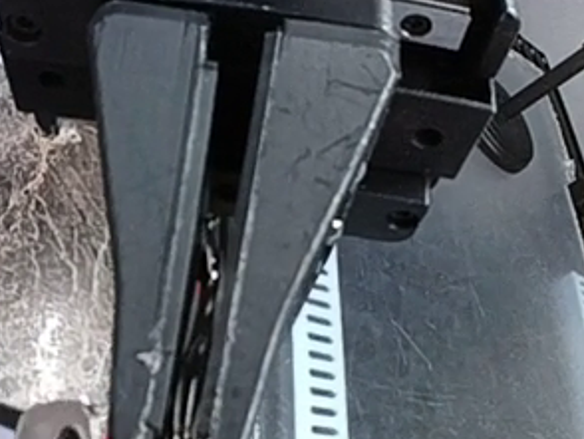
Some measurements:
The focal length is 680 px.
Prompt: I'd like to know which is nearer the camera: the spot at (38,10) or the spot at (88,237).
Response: spot at (38,10)

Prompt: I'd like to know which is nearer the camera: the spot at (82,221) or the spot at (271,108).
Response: spot at (271,108)

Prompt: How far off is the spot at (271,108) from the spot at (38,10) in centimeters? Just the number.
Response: 4.6

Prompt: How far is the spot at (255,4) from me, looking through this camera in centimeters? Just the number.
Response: 10.6

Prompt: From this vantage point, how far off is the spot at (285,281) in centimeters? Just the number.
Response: 9.9

